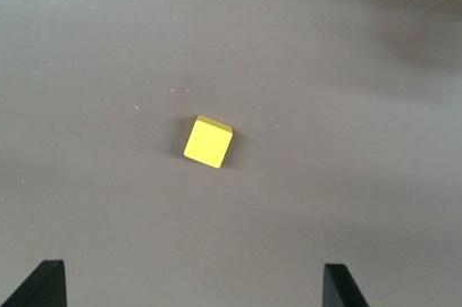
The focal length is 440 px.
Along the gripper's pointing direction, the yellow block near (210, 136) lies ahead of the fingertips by 39 cm.
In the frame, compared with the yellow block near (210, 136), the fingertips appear lower.
